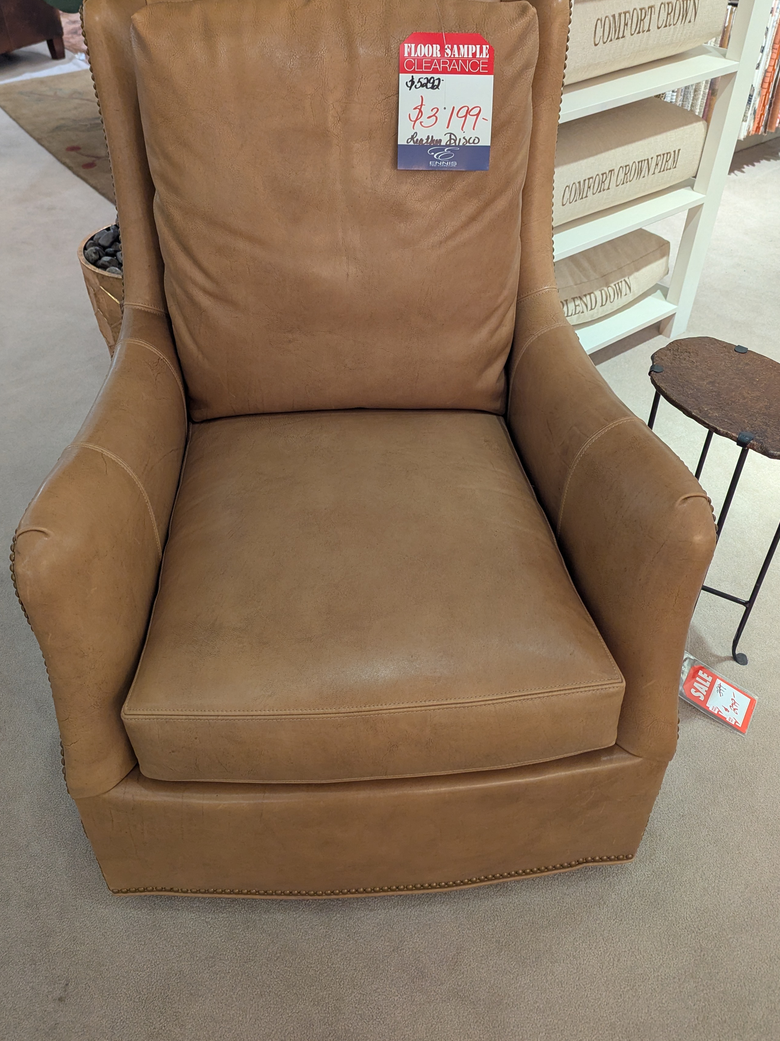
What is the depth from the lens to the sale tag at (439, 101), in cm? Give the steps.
Edge pixels: (445, 33), (445, 170)
True size across the view ≈ 18.7 cm
Size in pixels = 170 - 33 = 137 px
Focal length ≈ 860 px
Distance = focal length × true size / size in pixels = 860 × 18.7 / 137 = 117.4 cm
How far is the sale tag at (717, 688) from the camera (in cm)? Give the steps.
Edge pixels: (681, 673), (750, 719)
True size across the view ≈ 14.5 cm
Size in pixels = √((750 - 681)² + (719 - 673)²) = 83 px
Distance = focal length × true size / size in pixels = 860 × 14.5 / 83 = 150.2 cm
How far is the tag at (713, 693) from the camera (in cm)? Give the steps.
Edge pixels: (681, 673), (751, 719)
True size across the view ≈ 14.5 cm
Size in pixels = √((751 - 681)² + (719 - 673)²) = 84 px
Distance = focal length × true size / size in pixels = 860 × 14.5 / 84 = 148.5 cm
